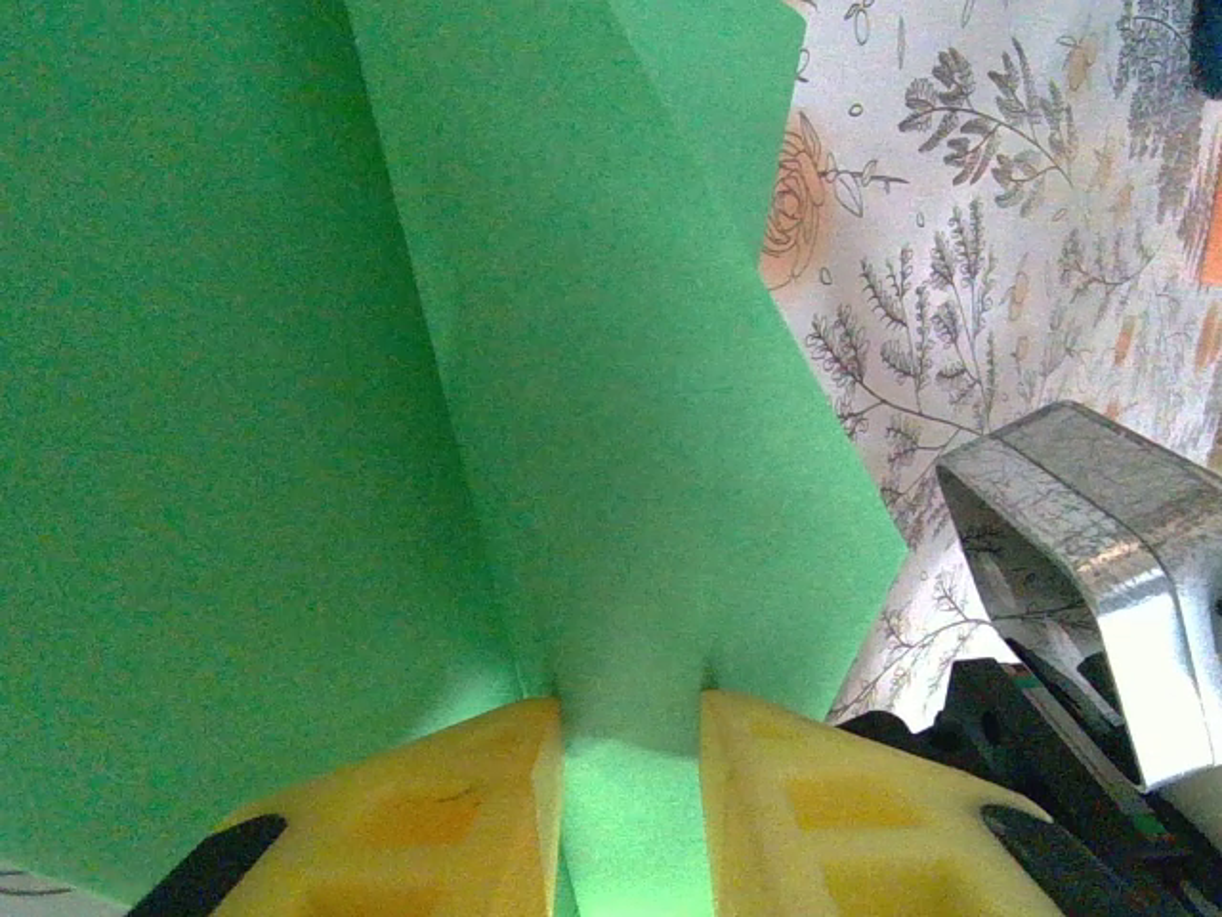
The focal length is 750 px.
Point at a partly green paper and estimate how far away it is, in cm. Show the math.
Location: (684, 524)
Edges: (468, 472), (814, 385)
Span in the image = √((814 − 468)² + (472 − 385)²) = 357 px
Real span ≈ 4.5 cm
Depth = focal length × real span / span in the image = 750 × 4.5 / 357 = 9.5 cm
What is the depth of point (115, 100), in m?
0.062
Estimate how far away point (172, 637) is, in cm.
7.5
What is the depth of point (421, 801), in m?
0.070
